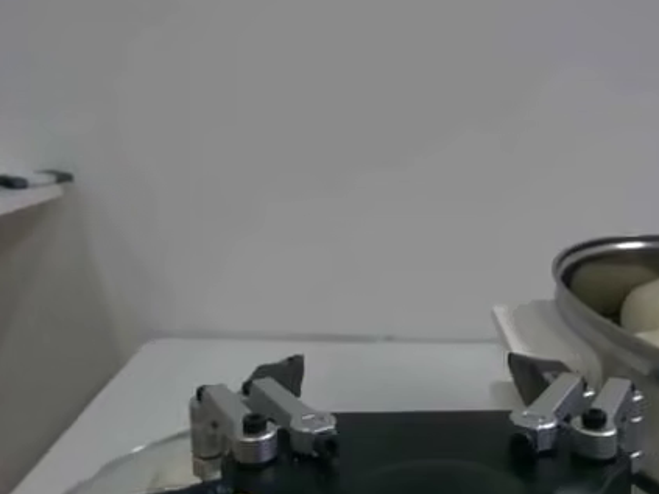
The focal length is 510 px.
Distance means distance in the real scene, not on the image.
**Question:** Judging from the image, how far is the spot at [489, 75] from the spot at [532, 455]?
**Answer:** About 0.552 m.

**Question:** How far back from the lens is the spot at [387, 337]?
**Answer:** About 0.717 m from the camera.

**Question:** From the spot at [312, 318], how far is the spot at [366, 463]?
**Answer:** Roughly 0.571 m in a straight line.

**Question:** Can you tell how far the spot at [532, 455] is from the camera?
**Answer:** The spot at [532, 455] sits about 0.147 m away.

